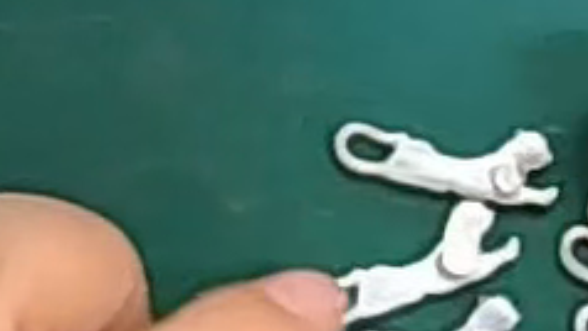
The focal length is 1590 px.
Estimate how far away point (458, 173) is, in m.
0.205
